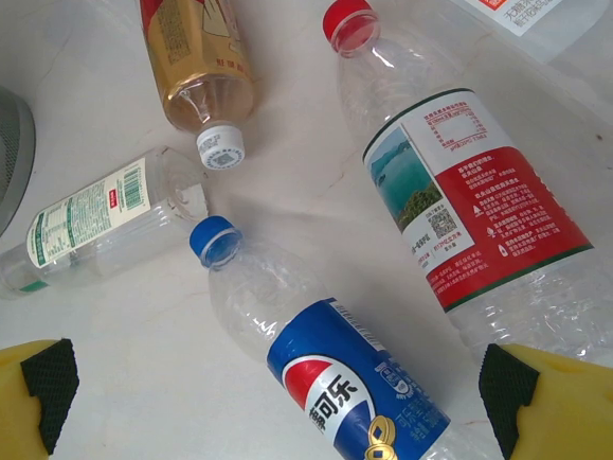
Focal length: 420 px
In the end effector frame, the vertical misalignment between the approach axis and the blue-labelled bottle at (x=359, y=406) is 0.078m down.
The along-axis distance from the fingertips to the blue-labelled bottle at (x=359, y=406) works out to 0.051m.
